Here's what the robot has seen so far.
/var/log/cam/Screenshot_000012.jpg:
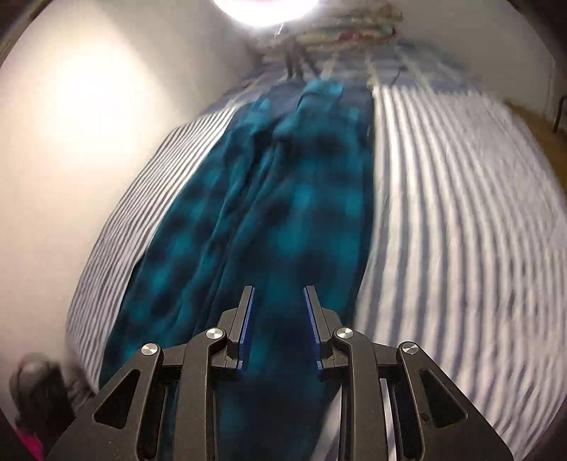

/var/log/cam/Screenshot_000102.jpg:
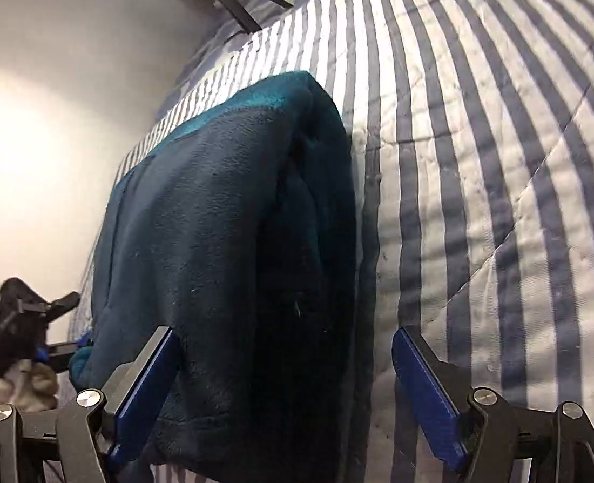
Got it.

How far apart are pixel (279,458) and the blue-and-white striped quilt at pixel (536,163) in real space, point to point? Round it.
0.17 meters.
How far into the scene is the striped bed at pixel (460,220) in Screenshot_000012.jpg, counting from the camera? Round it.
0.18 meters.
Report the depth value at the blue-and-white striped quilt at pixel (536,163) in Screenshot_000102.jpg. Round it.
0.12 meters.
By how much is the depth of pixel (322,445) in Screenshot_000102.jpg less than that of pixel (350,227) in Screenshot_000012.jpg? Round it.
0.08 meters.
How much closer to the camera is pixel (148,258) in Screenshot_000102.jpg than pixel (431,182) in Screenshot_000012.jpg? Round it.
0.07 meters.
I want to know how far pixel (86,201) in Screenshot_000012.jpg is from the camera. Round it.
0.44 meters.
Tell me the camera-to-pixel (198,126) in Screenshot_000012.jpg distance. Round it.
0.58 meters.
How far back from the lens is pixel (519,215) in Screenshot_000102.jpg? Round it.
0.12 meters.
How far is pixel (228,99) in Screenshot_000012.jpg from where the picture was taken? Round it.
0.69 meters.
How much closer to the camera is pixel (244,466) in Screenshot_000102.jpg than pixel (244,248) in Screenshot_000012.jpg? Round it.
0.09 meters.
